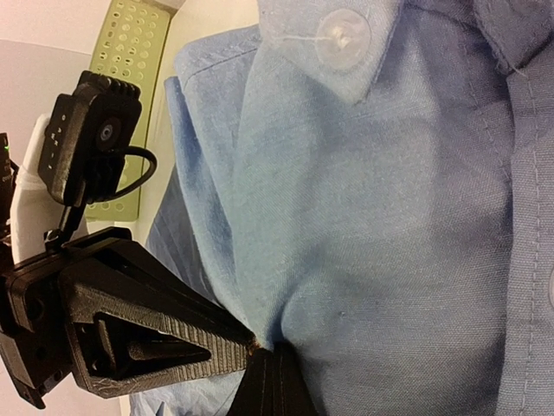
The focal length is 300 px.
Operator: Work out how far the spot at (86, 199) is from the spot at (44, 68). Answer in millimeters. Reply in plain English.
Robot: Best guess: 462 millimeters.
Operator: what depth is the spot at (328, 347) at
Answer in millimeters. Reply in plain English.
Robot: 75 millimeters or so.
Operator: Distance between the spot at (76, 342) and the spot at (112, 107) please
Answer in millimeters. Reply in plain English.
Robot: About 101 millimeters, straight-line.
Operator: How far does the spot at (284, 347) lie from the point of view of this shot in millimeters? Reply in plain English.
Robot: Maybe 89 millimeters.
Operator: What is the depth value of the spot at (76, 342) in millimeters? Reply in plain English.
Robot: 101 millimeters, roughly.
